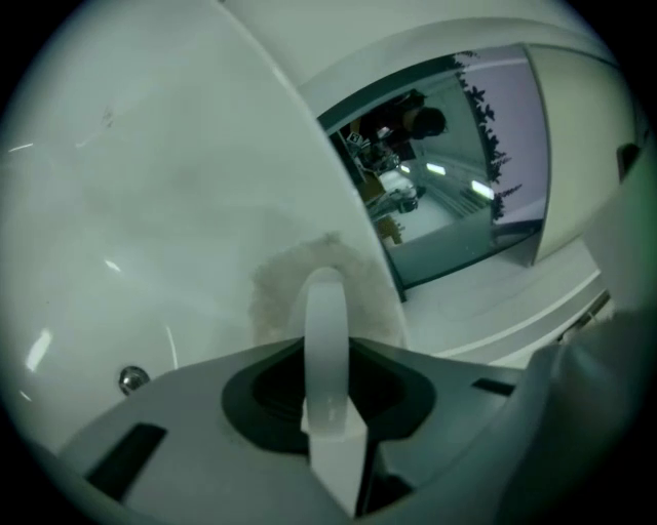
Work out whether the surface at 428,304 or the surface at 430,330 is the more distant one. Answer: the surface at 428,304
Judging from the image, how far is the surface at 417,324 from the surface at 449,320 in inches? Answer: approximately 5.5 inches
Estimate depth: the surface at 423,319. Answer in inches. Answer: approximately 24.1 inches
